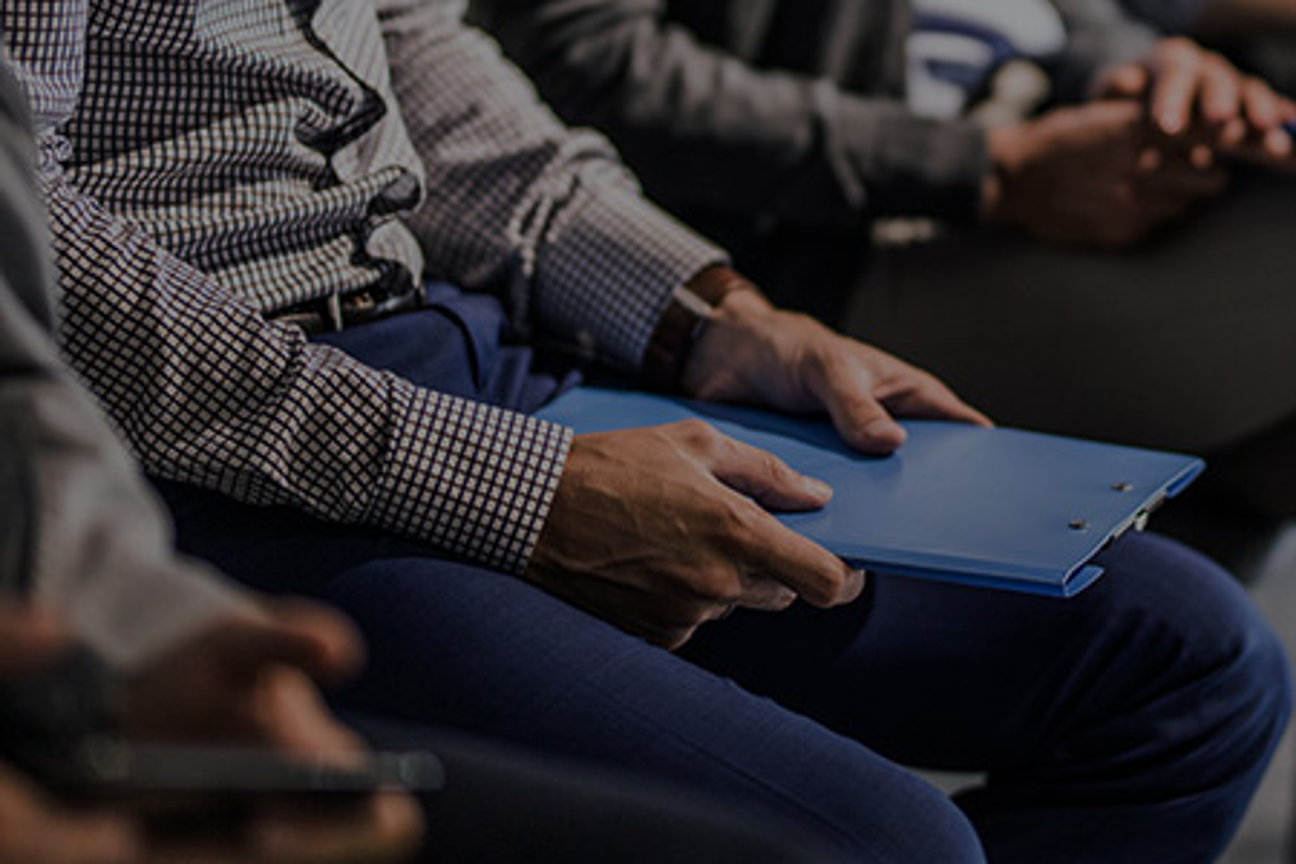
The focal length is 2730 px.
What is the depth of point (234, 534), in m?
1.32
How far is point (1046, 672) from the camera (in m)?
1.50
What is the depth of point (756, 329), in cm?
156.2
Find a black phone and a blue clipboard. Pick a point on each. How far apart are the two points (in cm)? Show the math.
Black phone: at (237, 770), depth ≈ 94.5 cm
Blue clipboard: at (940, 493), depth ≈ 139.6 cm
Difference in the image plane ≈ 29.2 cm
Depth difference = 139.6 − 94.5 = 45.1 cm
Straight-line distance = √(difference in the image plane² + depth difference²) = √(29.2² + 45.1²) = 53.7 cm
